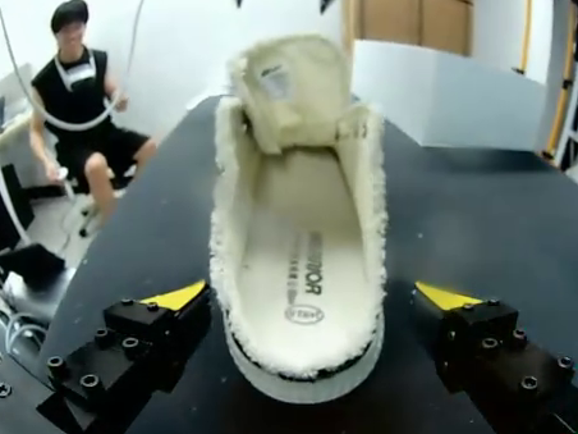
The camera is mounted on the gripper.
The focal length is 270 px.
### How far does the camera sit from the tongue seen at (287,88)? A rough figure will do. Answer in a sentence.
Measured from the camera, the tongue seen at (287,88) is 0.18 meters away.

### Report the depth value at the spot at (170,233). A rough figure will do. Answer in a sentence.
The distance from the camera to the spot at (170,233) is 0.21 meters.

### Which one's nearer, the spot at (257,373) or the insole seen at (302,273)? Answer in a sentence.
The spot at (257,373) and the insole seen at (302,273) differ in depth, and the closer of them is the spot at (257,373).

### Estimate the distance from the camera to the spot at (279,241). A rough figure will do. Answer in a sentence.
The camera is separated from the spot at (279,241) by 0.16 meters.

